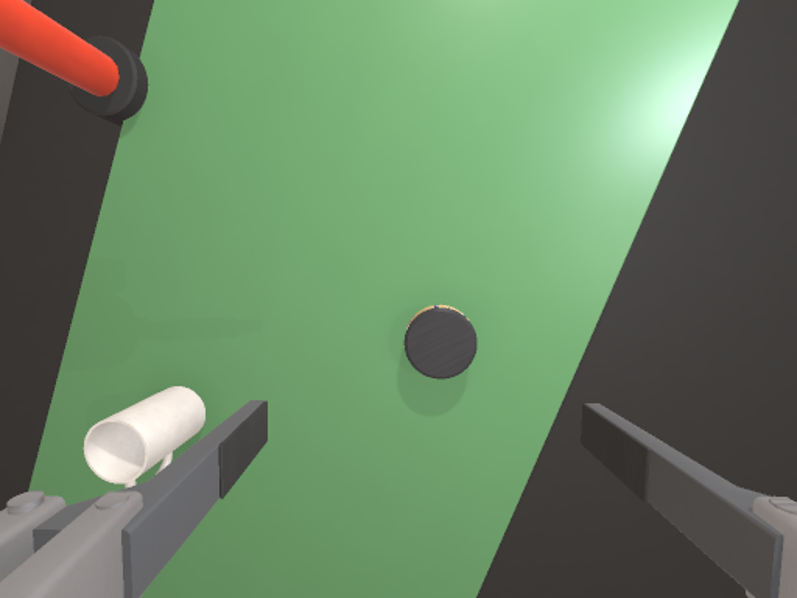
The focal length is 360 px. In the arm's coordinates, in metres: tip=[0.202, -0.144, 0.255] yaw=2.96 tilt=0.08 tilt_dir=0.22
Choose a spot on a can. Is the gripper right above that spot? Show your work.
Can: pixel (441, 341)
Spot straight below the gripper: (423, 306)
Error right in the image: about 0.021 m
Error up in the image: about -0.037 m
Image right, in the arm's axes = (cos(yaw), sin(yaw)) = (cos(2.96), sin(2.96)) = (-0.984, 0.181)
Image up, in the arm's axes = (-sin(yaw), cos(yaw)) = (-0.181, -0.984)
Move = error right * image right + error up * image up = 0.021 * (-0.984, 0.181) + (-0.037) * (-0.181, -0.984) = (-0.014, 0.040) m
New position = tip + move = (0.202, -0.144) + (-0.014, 0.040) = (0.188, -0.104) m
Length of the move = sqrt((-0.014)^2 + 0.040^2) = 0.042 m
Lined up (within 0.02 m)? 0.042 >= 0.02, so no
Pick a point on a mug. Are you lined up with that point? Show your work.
Mug: pixel (156, 430)
Spot straight below the gripper: (423, 306)
Error right in the image: about -0.290 m
Error up in the image: about -0.135 m
Image right, in the arm's axes = (cos(yaw), sin(yaw)) = (cos(2.96), sin(2.96)) = (-0.984, 0.181)
Image up, in the arm's axes = (-sin(yaw), cos(yaw)) = (-0.181, -0.984)
Move = error right * image right + error up * image up = -0.290 * (-0.984, 0.181) + (-0.135) * (-0.181, -0.984) = (0.310, 0.080) m
New position = tip + move = (0.202, -0.144) + (0.310, 0.080) = (0.512, -0.064) m
Length of the move = sqrt(0.310^2 + 0.080^2) = 0.320 m
Lined up (within 0.02 m)? 0.320 >= 0.02, so no
